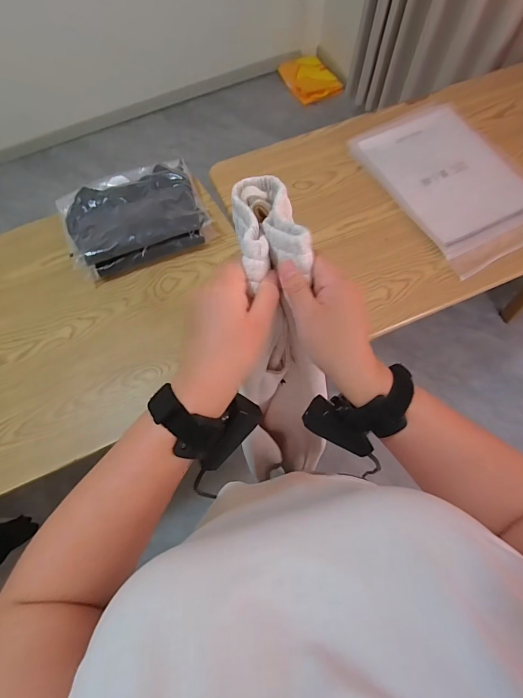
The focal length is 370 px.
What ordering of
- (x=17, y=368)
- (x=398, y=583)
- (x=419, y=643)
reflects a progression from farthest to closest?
(x=17, y=368) → (x=398, y=583) → (x=419, y=643)

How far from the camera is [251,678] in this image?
0.161 meters

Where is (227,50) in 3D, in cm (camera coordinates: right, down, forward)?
(-20.4, -180.1, 221.1)

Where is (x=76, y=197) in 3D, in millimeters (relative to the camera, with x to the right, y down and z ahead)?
(-426, -349, 842)

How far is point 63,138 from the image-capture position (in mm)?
1954

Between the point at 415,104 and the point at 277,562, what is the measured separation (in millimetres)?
1248

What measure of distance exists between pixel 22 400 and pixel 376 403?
73.2cm

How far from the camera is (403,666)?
0.512 feet

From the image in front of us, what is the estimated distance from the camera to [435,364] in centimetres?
148.8

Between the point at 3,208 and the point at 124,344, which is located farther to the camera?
the point at 3,208

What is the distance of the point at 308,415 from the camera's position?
35.5 centimetres

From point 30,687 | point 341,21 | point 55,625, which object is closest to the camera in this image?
point 30,687

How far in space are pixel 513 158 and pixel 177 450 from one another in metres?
1.192

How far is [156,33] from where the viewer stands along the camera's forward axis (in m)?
2.217

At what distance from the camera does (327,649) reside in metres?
0.166

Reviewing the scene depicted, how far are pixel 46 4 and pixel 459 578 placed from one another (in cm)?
289.8

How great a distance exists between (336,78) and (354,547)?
2.836m

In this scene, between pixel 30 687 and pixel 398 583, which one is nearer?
pixel 398 583

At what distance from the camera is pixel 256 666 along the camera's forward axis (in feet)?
0.540

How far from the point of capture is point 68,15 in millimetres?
2025

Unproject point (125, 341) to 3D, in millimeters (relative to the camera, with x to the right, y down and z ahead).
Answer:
(-293, -17, 790)

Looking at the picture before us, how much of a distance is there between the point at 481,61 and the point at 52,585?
1.831 metres

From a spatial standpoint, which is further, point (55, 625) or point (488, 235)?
point (488, 235)
